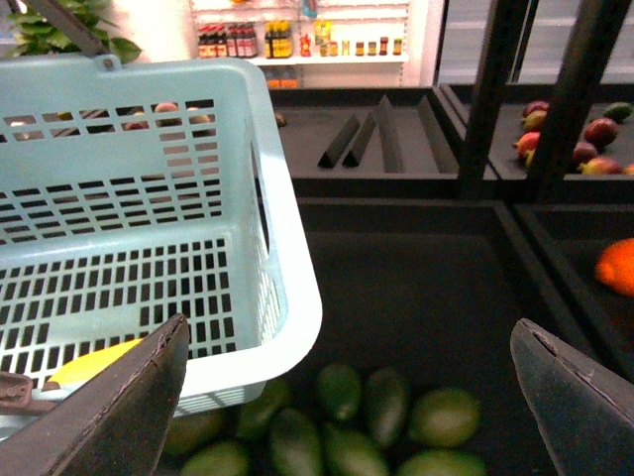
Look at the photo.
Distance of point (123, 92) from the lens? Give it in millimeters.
~338 mm
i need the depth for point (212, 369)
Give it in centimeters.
~17.7 cm
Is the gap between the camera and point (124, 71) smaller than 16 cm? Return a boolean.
false
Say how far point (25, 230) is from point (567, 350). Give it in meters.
~0.498 m
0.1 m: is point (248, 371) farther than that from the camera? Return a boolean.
true
